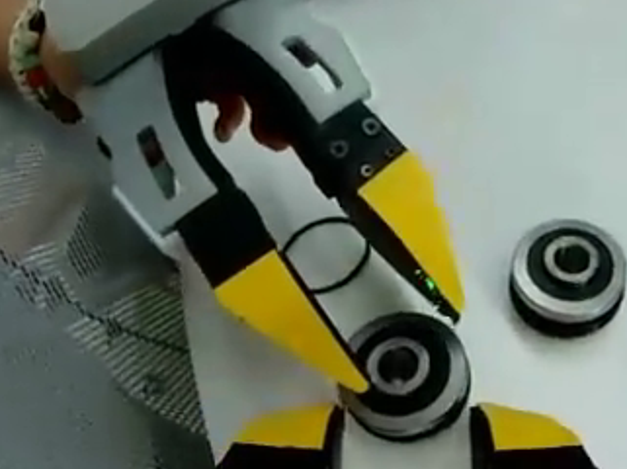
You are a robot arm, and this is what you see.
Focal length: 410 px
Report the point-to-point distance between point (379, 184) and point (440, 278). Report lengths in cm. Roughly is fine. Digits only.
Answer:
3
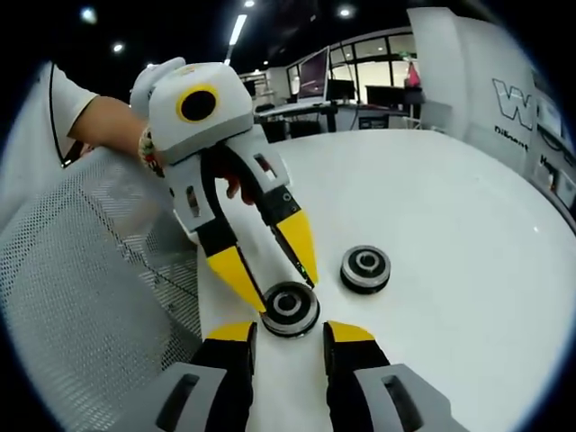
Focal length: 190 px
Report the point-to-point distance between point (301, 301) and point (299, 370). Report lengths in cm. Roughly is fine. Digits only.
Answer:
5
